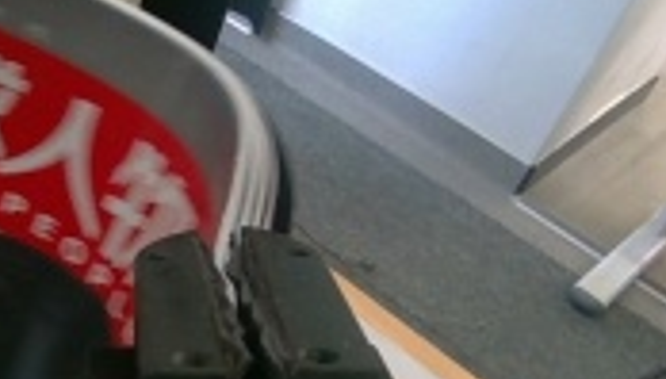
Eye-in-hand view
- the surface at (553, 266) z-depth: 1829 millimeters
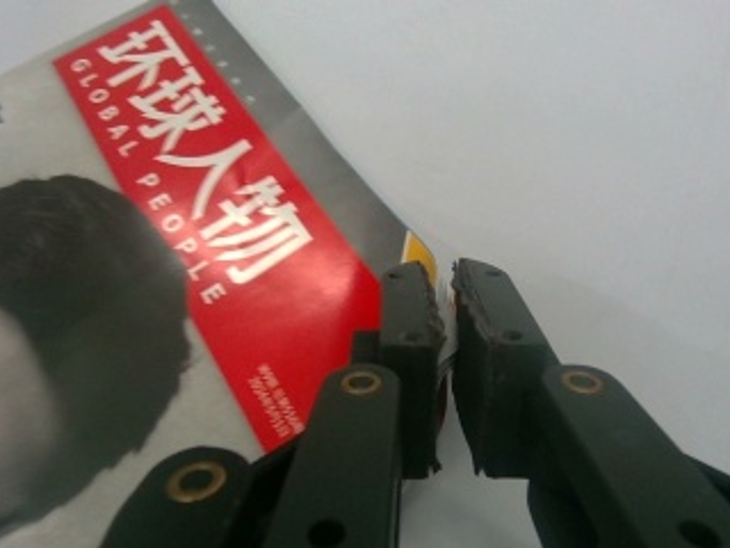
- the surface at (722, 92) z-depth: 158 millimeters
